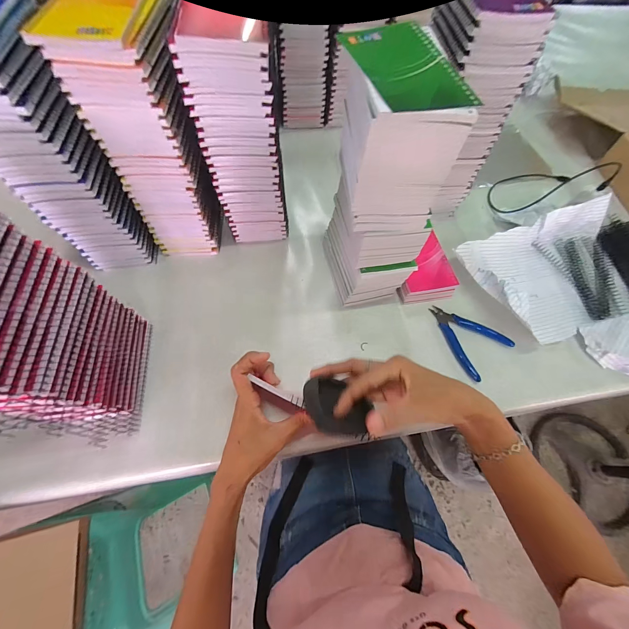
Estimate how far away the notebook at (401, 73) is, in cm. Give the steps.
Edges: (339, 35), (481, 104)
Physical size: about 13.1 cm
Size in the image = sqrt((481 - 339)^2 + (104 - 35)^2) = 158 px
Focal length: about 290 px
Distance from the camera = focal length * physical size / size in the image = 290 * 13.1 / 158 = 24.0 cm
